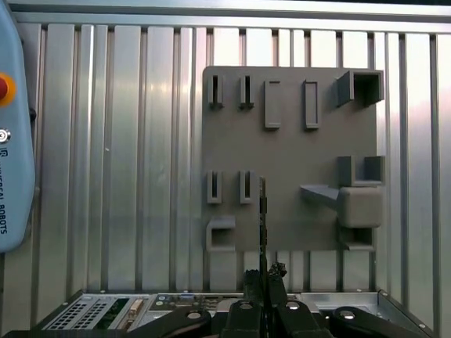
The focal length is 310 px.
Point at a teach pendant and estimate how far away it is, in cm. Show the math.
Position in the image: (9, 119)
Edge pixels: (14, 20), (14, 248)
Span in pixels = 248 − 20 = 228 px
Real span ≈ 24.5 cm
Distance = focal length × real span ÷ span in pixels = 310 × 24.5 ÷ 228 = 33.3 cm
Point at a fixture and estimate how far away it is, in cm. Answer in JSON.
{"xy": [290, 151], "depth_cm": 36.3}
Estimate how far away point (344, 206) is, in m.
0.23
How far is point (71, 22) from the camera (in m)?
0.36
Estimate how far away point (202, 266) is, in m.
0.36
